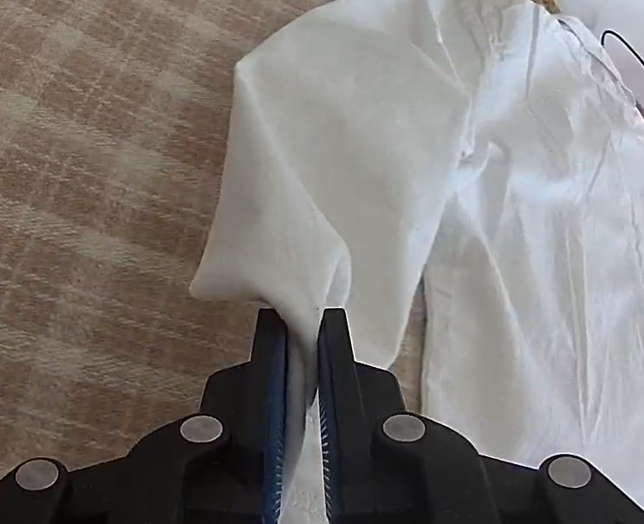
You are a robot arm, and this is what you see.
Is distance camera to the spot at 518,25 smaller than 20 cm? no
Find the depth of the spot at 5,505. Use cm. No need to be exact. around 6 cm
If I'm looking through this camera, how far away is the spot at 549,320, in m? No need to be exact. around 0.24 m
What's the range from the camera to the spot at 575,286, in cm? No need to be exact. around 27 cm
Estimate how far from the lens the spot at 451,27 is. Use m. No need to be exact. around 0.28 m
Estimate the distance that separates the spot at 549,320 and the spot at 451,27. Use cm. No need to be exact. around 17 cm
